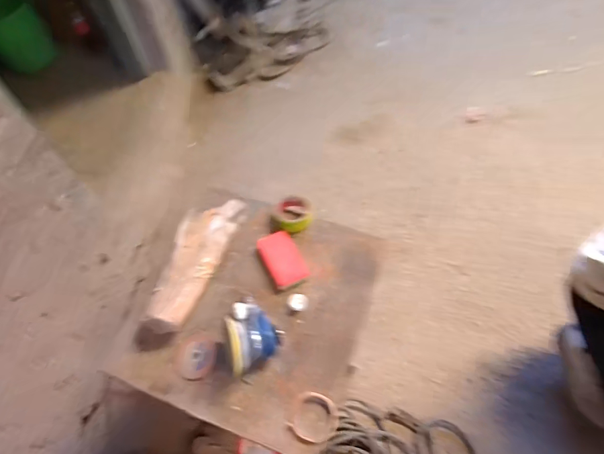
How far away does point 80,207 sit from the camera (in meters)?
1.191

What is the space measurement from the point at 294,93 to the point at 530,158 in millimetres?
1036

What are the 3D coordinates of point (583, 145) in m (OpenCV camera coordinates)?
(1.179, -0.341, 1.761)

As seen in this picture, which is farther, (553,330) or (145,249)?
(145,249)

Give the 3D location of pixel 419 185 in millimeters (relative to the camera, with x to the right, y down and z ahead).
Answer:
(457, -160, 1633)

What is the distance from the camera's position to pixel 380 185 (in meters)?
1.662

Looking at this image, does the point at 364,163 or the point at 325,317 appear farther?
the point at 364,163

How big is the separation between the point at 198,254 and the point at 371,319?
623 mm

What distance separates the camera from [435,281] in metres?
1.399

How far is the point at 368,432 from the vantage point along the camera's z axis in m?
1.177

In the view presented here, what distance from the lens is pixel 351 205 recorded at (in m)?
1.619

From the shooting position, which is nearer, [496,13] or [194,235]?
[194,235]

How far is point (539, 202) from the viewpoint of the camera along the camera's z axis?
1.590 meters

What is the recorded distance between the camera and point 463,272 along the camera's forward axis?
1.408m

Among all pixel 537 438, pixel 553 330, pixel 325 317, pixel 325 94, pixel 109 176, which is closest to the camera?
pixel 325 317

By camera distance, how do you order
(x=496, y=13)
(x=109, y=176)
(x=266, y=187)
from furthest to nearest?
(x=496, y=13) > (x=266, y=187) > (x=109, y=176)

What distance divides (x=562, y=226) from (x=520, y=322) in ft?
1.394

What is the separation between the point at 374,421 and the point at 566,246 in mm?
877

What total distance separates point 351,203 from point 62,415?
1.131 m

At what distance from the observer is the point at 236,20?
207.1 centimetres

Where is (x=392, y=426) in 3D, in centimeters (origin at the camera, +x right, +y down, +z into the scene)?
(25.7, 56.4, 118.8)

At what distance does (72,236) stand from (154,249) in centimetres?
46.5

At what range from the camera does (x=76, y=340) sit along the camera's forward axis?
1.215 meters
